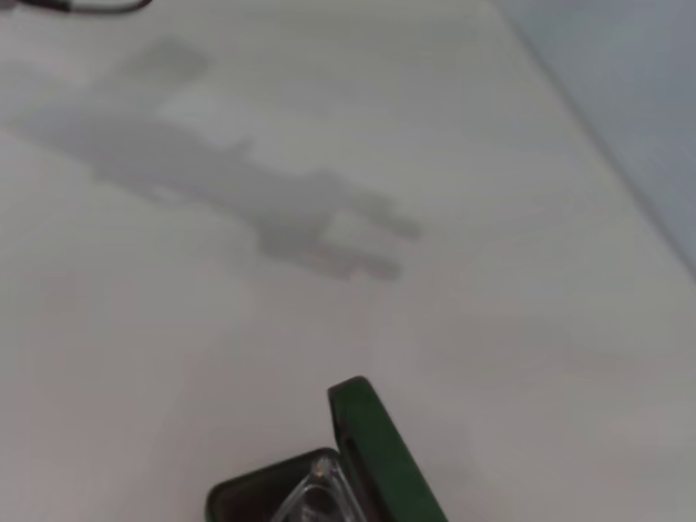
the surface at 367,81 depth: 51.7 centimeters
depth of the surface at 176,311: 35.5 centimeters
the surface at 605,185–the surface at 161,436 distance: 36.9 centimeters
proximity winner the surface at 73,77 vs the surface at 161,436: the surface at 161,436
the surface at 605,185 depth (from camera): 50.8 centimeters
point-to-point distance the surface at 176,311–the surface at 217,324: 2.2 centimeters
